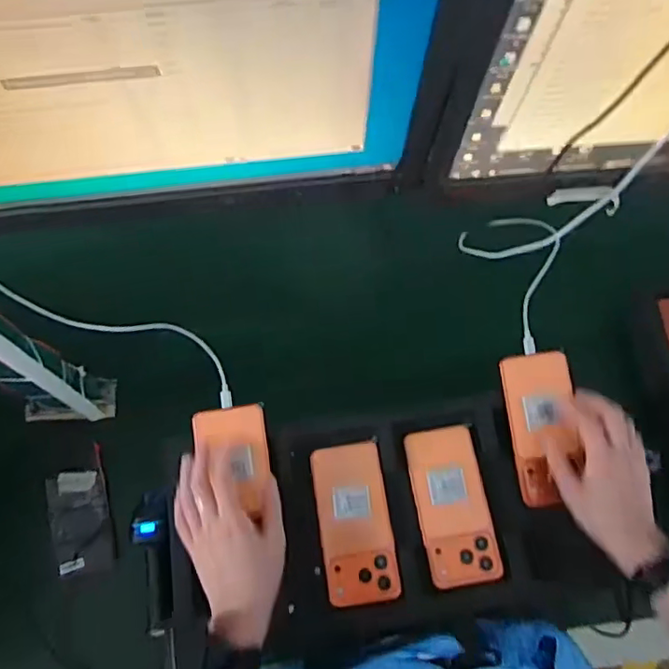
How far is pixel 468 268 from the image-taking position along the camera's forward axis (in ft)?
2.166

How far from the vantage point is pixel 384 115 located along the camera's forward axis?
333mm

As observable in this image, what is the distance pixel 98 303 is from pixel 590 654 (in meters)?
0.723

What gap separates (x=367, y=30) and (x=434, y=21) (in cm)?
3.2

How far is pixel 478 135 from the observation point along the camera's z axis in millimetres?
356

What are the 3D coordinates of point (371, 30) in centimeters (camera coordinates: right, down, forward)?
(1.7, -14.2, 26.6)

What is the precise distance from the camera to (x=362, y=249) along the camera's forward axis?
0.687 m

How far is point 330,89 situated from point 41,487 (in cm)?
67.5

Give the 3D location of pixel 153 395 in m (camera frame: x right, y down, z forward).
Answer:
(-0.268, 0.091, 0.845)

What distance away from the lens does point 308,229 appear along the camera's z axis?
0.681 m

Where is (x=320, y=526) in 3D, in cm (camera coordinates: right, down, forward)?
(-1.5, 20.5, 60.8)

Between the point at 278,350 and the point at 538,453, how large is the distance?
0.317m

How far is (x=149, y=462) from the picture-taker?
2.752ft

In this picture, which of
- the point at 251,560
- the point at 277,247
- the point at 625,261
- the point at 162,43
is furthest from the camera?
the point at 625,261

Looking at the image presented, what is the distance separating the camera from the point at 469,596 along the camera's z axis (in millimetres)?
581

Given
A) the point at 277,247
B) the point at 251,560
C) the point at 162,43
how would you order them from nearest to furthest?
the point at 162,43
the point at 251,560
the point at 277,247

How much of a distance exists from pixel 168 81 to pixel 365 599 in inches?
20.00

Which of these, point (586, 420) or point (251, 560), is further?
point (586, 420)

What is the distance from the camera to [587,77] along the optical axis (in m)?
0.316

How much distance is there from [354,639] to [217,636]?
14.5cm

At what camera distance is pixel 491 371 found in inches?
25.85

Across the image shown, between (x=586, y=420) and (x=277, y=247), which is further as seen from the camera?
(x=277, y=247)

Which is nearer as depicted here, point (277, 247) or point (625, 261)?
point (277, 247)
